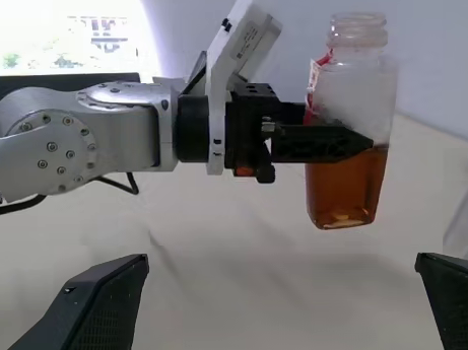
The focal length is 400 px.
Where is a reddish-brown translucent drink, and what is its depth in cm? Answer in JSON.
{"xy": [345, 187], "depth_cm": 28.7}
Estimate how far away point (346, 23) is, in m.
0.238
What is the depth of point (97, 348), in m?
0.071
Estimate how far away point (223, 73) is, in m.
0.247
